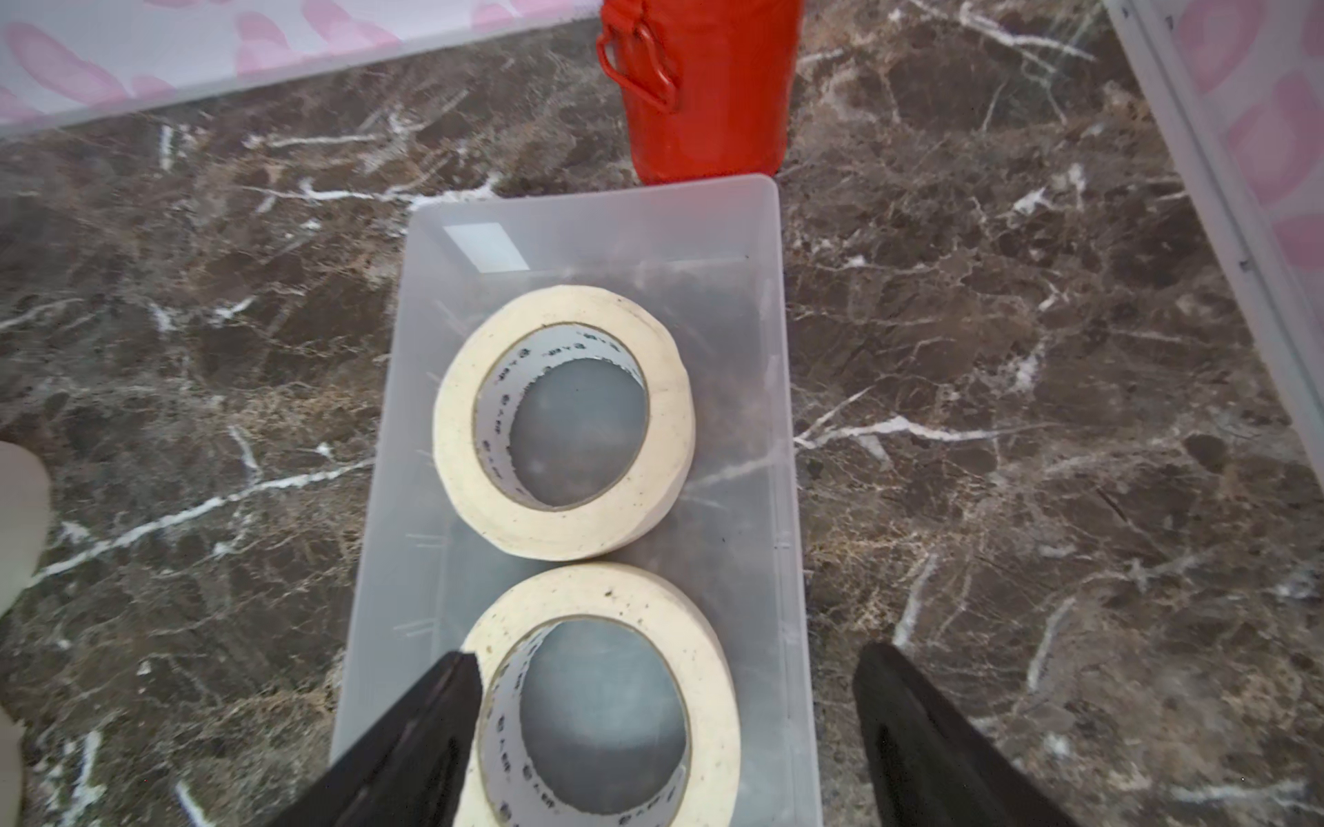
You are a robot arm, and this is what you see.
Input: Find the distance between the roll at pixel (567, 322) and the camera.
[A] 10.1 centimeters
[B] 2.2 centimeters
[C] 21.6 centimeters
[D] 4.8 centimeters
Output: [C]
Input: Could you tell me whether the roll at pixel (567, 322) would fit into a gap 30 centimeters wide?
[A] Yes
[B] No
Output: [A]
